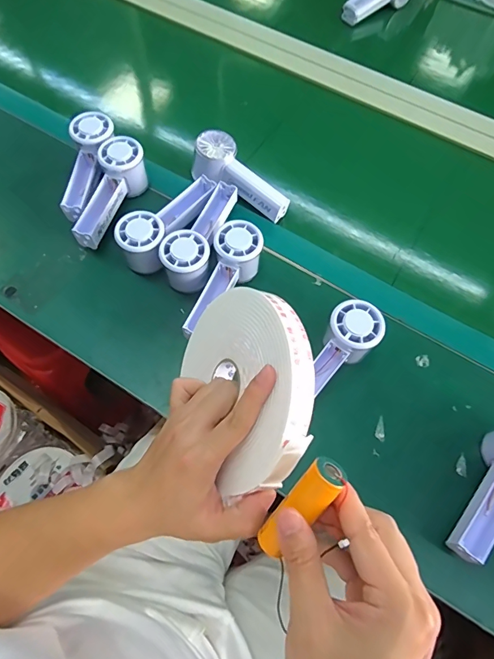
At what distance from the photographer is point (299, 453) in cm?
26.0

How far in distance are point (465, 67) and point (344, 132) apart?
467 mm

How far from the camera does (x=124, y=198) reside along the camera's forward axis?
56.7 centimetres

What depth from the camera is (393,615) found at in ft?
0.64

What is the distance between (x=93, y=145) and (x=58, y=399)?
0.55m

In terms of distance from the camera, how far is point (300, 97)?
1.37m

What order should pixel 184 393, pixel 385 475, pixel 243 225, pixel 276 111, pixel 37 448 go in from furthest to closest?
pixel 276 111
pixel 37 448
pixel 243 225
pixel 385 475
pixel 184 393

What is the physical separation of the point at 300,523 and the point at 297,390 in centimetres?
7.5

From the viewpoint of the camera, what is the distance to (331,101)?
4.357ft

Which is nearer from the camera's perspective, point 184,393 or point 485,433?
point 184,393

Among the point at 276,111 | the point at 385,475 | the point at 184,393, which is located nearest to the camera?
the point at 184,393

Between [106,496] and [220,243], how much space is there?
11.62 inches

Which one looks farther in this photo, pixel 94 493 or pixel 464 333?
pixel 464 333

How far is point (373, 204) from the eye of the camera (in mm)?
1451

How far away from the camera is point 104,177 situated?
0.56 meters

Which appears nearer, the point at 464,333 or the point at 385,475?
the point at 385,475

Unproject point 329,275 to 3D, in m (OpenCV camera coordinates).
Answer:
(0.110, -0.072, 0.553)

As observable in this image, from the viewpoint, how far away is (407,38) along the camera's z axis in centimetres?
104.0

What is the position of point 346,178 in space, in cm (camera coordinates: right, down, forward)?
(34.7, -52.6, 144.5)

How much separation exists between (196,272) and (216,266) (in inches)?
1.04

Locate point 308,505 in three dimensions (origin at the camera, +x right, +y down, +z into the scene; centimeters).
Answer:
(3.5, 10.1, 23.8)

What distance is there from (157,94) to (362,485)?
1.64 m

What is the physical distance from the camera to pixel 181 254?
479mm
